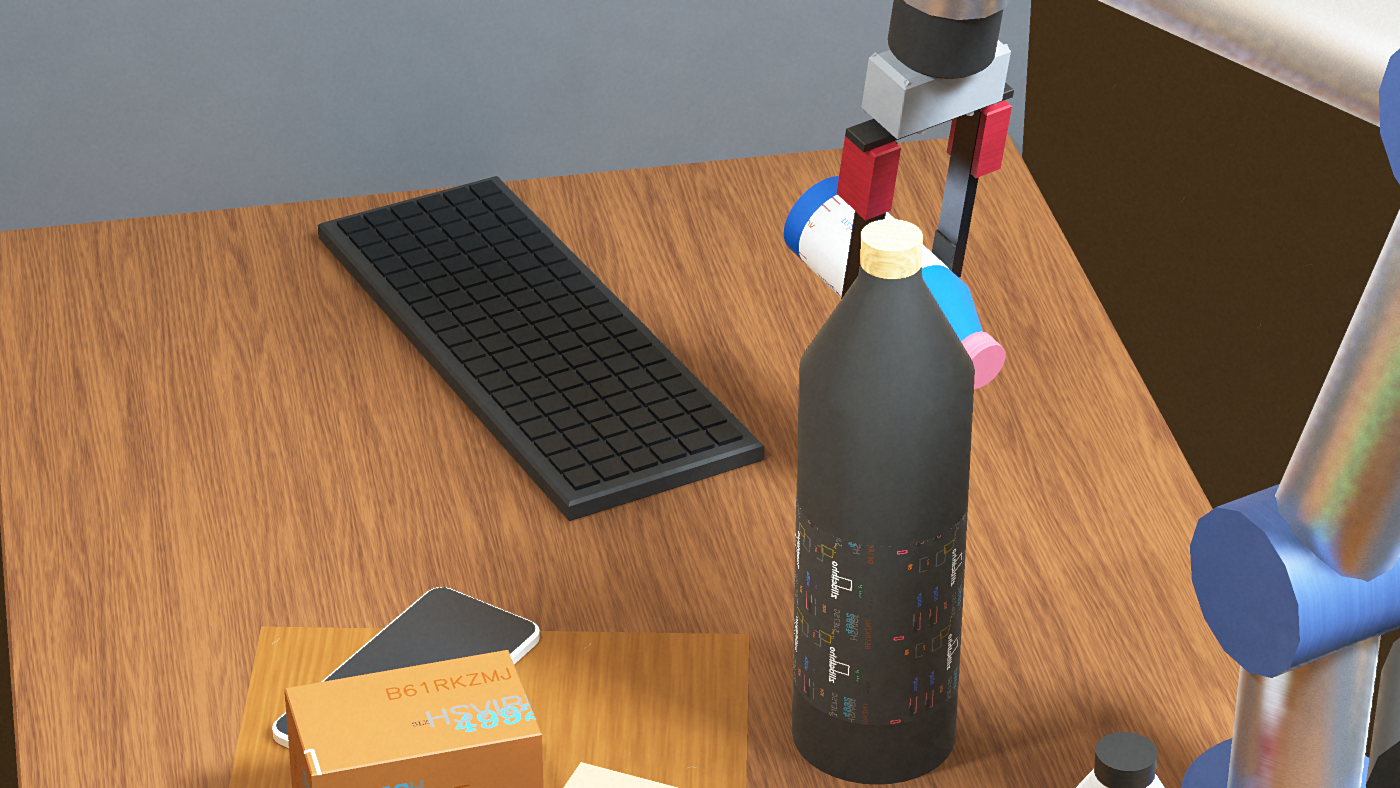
How far into the scene is the surface at 983,469, counting from the camera?
It's roughly 2.16m from the lens.
In terms of depth, which comes first from the camera: the keyboard located at 539,347 or the bottle located at 881,523?
The bottle is closest.
Determine whether the surface at 473,525 is located at a distance greater than 5m from the camera.
No.
